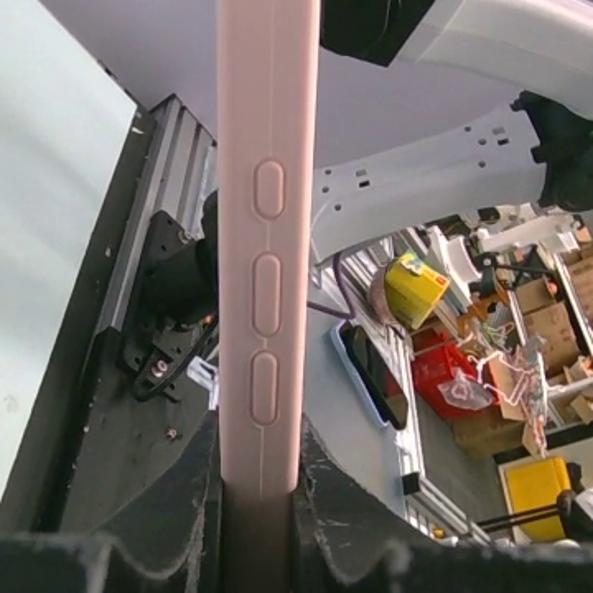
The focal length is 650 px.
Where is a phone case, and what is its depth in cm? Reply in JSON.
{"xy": [264, 279], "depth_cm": 8.5}
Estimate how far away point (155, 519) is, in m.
0.085
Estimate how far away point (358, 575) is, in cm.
4.3
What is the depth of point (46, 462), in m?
0.423
